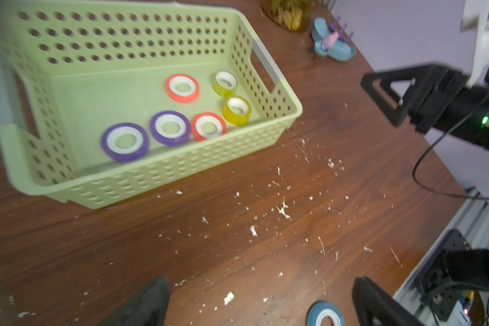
1. What is the up/down distance the TCP must travel in the tool frame to align with the pale green storage box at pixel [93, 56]? Roughly is fine.
The pale green storage box is 11 cm up.
2. the purple roll at pixel [131, 153] less than 40 cm from the end effector fingertips
yes
3. tool tip to the blue tape roll at pixel [324, 309], in tool frame
Roughly is fine.
You'd move 8 cm right, 18 cm down and 8 cm forward.
4. How much distance separates the camera from the pale green storage box? Roughly is fine.
It's roughly 26 cm from the lens.
